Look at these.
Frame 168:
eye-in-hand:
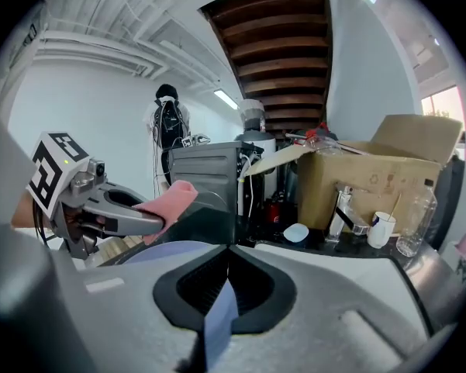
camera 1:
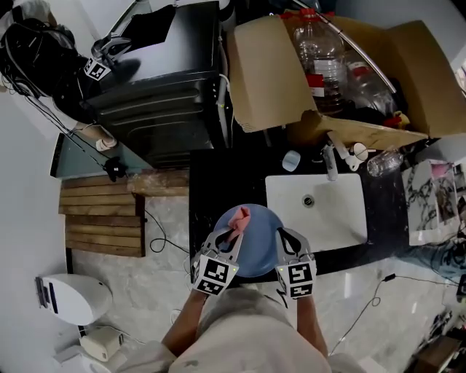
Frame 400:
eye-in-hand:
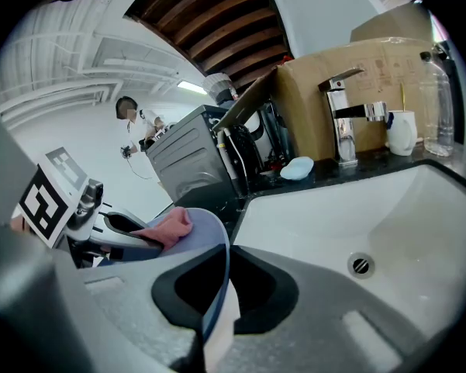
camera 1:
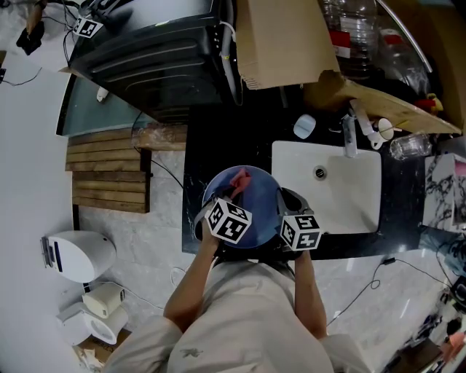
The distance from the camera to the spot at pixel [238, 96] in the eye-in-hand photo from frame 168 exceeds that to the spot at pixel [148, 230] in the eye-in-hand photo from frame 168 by 257.9 centimeters.
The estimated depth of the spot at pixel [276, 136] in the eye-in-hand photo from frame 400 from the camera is 162.3 centimeters.
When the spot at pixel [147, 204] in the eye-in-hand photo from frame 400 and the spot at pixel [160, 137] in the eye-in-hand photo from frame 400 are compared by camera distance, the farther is the spot at pixel [147, 204] in the eye-in-hand photo from frame 400.
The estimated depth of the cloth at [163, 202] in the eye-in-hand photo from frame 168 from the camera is 13.9 centimeters.
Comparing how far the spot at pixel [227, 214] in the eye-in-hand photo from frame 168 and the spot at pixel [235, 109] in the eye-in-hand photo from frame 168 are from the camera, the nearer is the spot at pixel [227, 214] in the eye-in-hand photo from frame 168.
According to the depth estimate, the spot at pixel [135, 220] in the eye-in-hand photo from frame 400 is 15.2 centimeters from the camera.
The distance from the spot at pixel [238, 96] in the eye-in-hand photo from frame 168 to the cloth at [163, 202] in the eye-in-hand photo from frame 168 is 354.8 centimeters.
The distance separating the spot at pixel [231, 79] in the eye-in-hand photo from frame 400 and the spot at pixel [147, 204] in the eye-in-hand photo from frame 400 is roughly 242.8 centimeters.
